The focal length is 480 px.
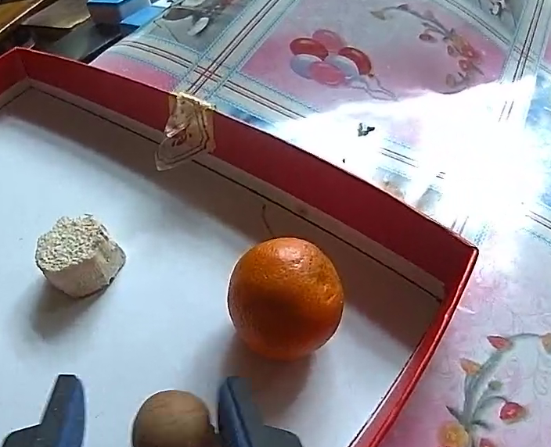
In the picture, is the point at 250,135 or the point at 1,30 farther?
the point at 1,30

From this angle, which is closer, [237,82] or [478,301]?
[478,301]

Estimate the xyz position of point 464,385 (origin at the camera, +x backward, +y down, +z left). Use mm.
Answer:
(-144, 50, -64)

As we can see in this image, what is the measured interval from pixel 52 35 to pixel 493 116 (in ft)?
3.977

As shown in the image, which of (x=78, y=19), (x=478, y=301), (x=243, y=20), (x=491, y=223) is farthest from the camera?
(x=78, y=19)

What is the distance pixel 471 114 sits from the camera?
23.9 cm

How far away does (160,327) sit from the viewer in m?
0.153

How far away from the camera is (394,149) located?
22.2 cm

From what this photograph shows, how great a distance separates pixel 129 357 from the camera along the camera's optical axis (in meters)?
0.145

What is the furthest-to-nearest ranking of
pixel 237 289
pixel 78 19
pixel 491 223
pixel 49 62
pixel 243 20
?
pixel 78 19 > pixel 243 20 > pixel 49 62 > pixel 491 223 > pixel 237 289

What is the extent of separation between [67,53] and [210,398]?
0.279m

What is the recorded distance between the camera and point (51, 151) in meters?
0.217

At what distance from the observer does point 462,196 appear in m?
0.200

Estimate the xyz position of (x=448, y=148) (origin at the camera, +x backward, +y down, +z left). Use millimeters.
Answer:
(-221, -36, -85)

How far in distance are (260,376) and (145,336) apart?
0.132 ft

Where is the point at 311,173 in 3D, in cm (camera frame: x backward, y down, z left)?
(-17.2, -1.8, -1.3)

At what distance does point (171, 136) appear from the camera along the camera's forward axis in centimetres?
17.8

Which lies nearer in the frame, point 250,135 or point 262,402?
point 262,402

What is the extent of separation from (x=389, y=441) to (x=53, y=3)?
1.512 m

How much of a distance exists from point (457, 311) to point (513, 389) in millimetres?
35

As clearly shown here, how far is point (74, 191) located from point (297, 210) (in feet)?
0.314

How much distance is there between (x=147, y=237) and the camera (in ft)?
0.585

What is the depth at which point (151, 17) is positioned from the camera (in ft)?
0.985
